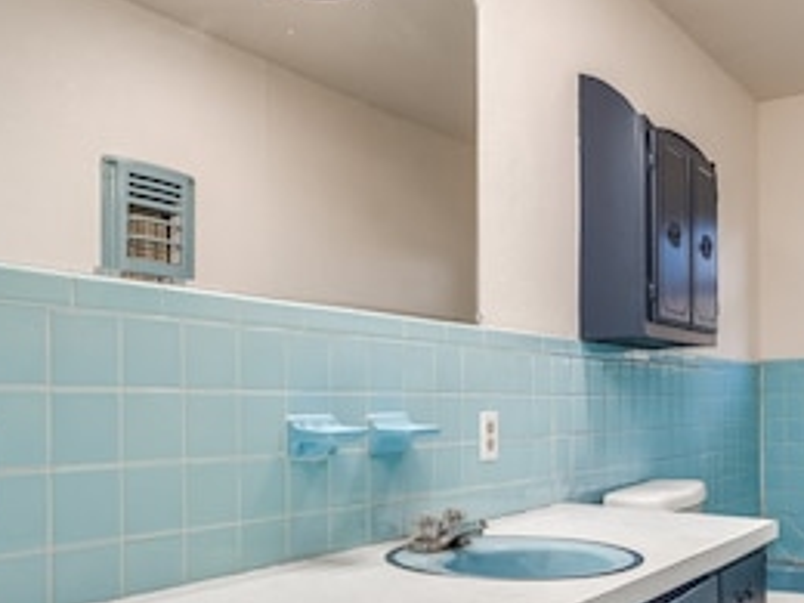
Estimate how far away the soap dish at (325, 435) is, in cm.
147.0
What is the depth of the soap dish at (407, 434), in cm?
164.0
